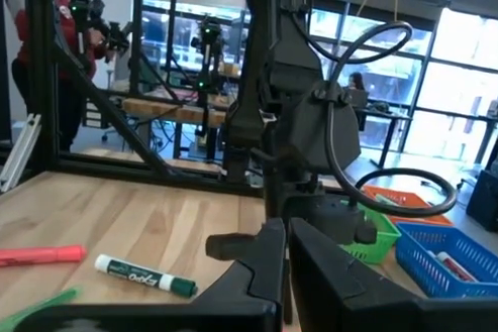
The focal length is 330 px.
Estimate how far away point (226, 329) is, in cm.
3.5
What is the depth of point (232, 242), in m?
0.30
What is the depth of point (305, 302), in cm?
8.4
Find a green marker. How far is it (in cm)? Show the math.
Pixel: (117, 267)
Edge pixels: (96, 261), (196, 291)
Apparent size = √((196 - 96)² + (291 - 261)²) = 104 px
Physical size ≈ 11.9 cm
Distance from the camera = focal length · physical size / apparent size = 330 · 11.9 / 104 = 37.8 cm
